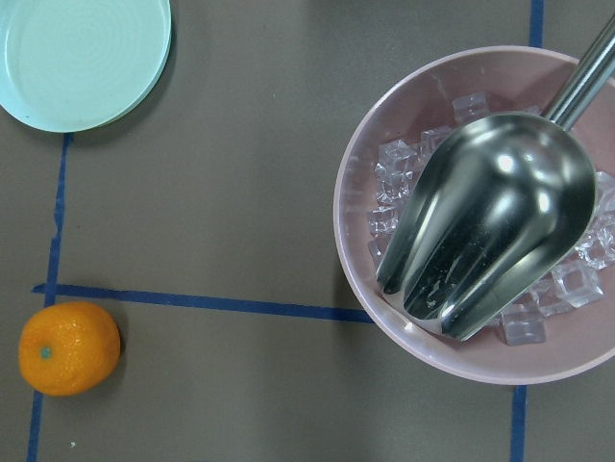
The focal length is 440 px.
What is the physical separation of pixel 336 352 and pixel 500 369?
0.132 m

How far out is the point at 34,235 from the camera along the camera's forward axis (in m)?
0.406

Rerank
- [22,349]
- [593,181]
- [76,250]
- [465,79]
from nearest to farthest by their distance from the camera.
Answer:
[593,181]
[465,79]
[22,349]
[76,250]

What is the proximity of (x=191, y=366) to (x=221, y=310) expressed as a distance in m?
0.053

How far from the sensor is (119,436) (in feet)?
1.248

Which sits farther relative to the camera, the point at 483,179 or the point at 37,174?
the point at 37,174

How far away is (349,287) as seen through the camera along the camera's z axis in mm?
365

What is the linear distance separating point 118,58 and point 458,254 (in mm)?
342

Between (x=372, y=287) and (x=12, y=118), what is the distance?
375 mm

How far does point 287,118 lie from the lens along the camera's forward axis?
0.383 m

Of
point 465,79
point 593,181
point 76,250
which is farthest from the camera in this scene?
point 76,250

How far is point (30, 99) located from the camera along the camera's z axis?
16.16 inches

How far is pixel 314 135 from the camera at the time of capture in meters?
0.378

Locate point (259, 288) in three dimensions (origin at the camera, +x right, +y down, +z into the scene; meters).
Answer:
(-0.041, 0.049, 0.375)

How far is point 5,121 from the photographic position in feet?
1.376

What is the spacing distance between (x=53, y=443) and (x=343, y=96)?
393mm

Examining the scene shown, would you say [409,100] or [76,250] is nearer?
[409,100]

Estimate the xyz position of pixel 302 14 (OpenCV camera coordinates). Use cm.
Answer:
(-0.6, -18.7, 38.8)

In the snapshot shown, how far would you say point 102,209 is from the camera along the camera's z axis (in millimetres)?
399

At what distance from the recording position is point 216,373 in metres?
0.374

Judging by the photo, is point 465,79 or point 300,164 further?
point 300,164

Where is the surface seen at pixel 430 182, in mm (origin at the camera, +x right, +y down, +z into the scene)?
(75, -29, 275)

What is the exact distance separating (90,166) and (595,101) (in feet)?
1.310
